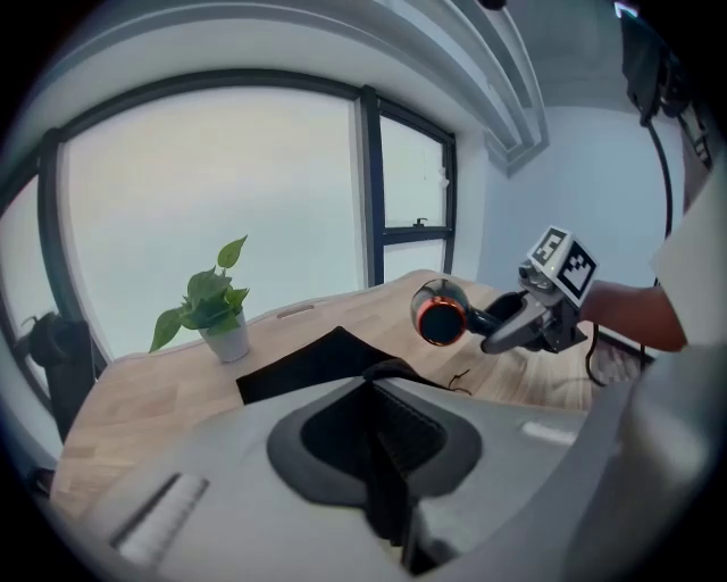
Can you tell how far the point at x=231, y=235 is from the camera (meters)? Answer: 0.607 meters
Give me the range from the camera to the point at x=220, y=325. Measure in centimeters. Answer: 24.1 centimeters
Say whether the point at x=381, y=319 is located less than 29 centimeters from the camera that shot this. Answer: No
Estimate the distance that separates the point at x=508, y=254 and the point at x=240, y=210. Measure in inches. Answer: 100.7 inches
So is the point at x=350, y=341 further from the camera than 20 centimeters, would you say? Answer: Yes
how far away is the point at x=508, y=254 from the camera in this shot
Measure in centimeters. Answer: 171.5 centimeters
